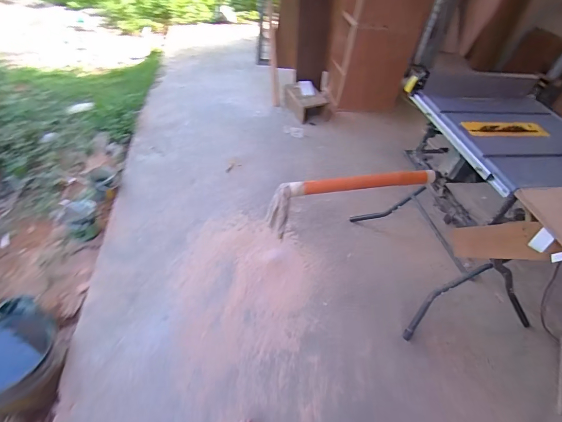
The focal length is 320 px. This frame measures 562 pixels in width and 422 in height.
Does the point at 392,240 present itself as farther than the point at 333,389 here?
Yes

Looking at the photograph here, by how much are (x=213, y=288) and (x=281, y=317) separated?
0.378 meters

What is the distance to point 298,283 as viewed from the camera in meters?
1.741

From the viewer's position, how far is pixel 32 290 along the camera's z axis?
170.3 cm

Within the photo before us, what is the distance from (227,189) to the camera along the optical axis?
2.213 metres

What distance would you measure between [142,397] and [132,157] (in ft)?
6.415

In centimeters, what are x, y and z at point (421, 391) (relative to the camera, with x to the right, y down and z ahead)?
(62.1, 79.2, 142.7)

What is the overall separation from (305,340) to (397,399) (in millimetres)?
454

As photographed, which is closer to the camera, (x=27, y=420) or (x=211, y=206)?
(x=27, y=420)

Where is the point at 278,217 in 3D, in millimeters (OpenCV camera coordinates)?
(-12, 29, 1417)

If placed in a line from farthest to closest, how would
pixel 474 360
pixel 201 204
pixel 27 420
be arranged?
pixel 201 204 > pixel 474 360 > pixel 27 420

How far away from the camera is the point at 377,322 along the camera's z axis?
5.323 feet

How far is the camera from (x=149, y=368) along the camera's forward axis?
1.373 metres

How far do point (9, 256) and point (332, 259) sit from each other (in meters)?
1.923

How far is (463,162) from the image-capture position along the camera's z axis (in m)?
1.325

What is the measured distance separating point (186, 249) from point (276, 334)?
70.8 cm

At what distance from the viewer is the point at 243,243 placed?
1.914 meters

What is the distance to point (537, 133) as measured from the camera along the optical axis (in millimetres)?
1406

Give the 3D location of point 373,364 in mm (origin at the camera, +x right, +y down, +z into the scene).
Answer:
(422, 698, 1472)

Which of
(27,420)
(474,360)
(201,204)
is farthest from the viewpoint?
(201,204)

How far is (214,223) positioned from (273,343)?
807 mm

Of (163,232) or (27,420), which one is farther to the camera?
(163,232)

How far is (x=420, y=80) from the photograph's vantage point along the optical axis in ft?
4.917
